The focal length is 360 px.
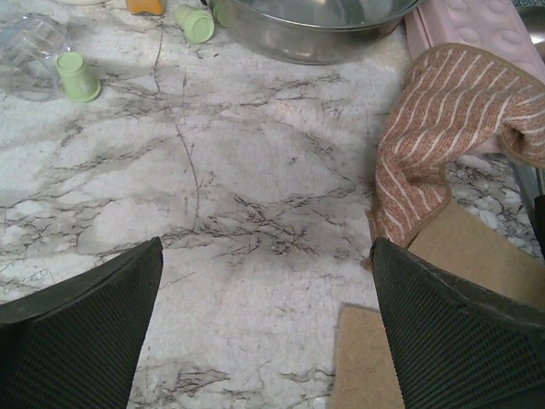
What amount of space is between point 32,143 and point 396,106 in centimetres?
35.6

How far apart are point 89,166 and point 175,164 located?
0.263 feet

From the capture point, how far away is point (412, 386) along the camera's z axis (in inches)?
4.22

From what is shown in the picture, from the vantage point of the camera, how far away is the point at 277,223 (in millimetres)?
333

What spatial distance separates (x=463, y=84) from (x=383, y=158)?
11.3cm

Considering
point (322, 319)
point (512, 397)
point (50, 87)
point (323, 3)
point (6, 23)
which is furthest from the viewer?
point (323, 3)

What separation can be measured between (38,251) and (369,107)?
0.355 m

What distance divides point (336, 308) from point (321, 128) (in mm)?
187

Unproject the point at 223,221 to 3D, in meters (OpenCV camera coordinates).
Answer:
(-0.044, 0.015, 0.329)

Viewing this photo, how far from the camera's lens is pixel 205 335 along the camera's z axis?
11.25 inches

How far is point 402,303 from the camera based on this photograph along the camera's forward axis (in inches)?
4.52

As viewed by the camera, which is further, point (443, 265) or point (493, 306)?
point (443, 265)

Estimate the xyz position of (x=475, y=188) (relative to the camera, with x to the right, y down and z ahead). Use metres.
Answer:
(0.210, -0.016, 0.372)

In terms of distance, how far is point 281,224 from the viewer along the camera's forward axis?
0.333 metres

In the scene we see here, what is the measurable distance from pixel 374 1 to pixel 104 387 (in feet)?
1.690

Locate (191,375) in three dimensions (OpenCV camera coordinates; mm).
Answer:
(-62, 130, 272)

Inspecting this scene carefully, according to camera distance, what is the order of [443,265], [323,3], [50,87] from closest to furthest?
[443,265], [50,87], [323,3]

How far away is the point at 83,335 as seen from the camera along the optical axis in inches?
3.38

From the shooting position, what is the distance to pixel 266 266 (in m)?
0.315

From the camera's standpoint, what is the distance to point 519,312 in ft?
0.252

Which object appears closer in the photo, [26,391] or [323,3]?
[26,391]

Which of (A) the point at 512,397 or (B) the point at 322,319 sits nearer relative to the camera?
(A) the point at 512,397

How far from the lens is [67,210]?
0.319 meters
